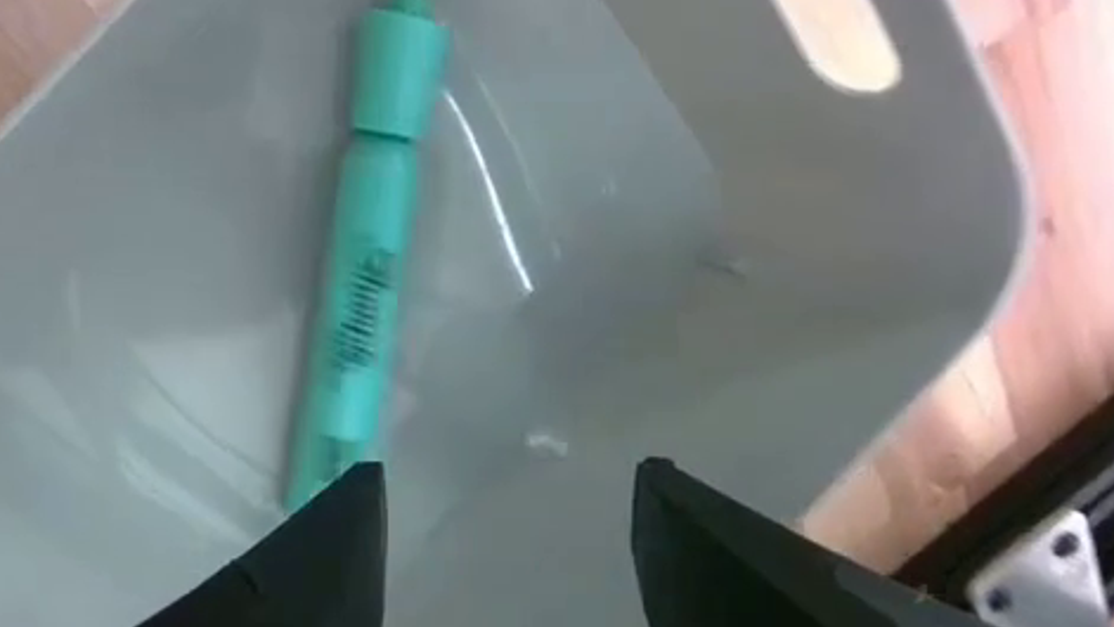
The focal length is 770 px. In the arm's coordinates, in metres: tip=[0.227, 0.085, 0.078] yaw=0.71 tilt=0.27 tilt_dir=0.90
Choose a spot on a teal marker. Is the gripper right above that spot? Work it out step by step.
Teal marker: at (403, 41)
Where the gripper would land: (402, 340)
Error right in the image ≈ -0.001 m
Error up in the image ≈ 0.067 m
Image right, in the arm's axes = (cos(yaw), sin(yaw)) = (cos(0.71), sin(0.71)) = (0.758, 0.652)
Image up, in the arm's axes = (-sin(yaw), cos(yaw)) = (-0.652, 0.758)
Move = error right × image right + error up × image up = -0.001 × (0.758, 0.652) + 0.067 × (-0.652, 0.758) = (-0.044, 0.050) m
Target = tip + move = (0.227, 0.085) + (-0.044, 0.050) = (0.183, 0.135) m
Distance to move = √((-0.044)² + 0.050²) = 0.067 m
Lined up (within 0.02 m)? 0.067 ≥ 0.02, so no
